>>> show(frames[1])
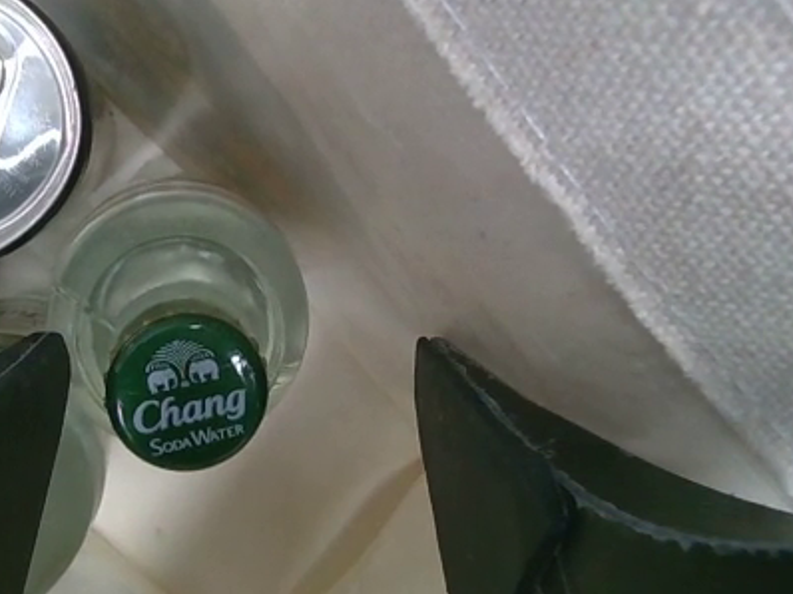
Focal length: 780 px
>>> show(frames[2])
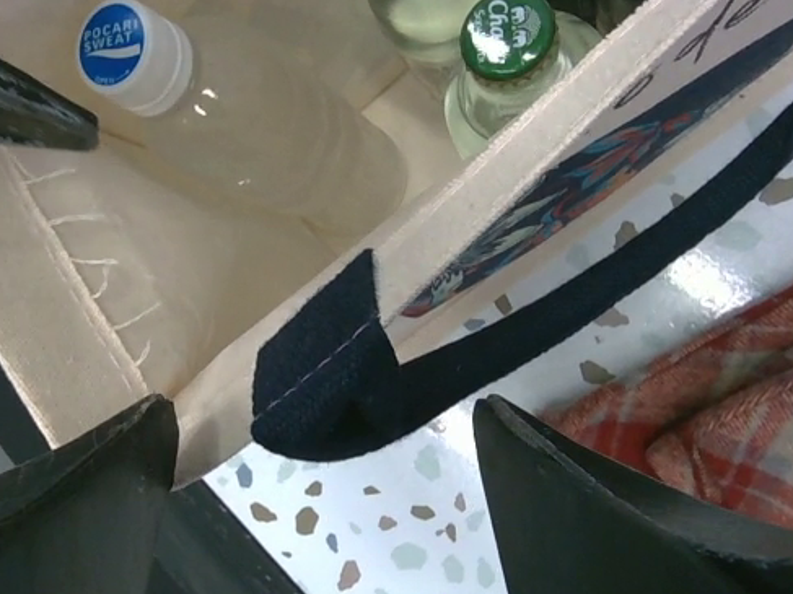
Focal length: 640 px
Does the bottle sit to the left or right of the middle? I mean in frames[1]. left
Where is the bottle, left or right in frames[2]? left
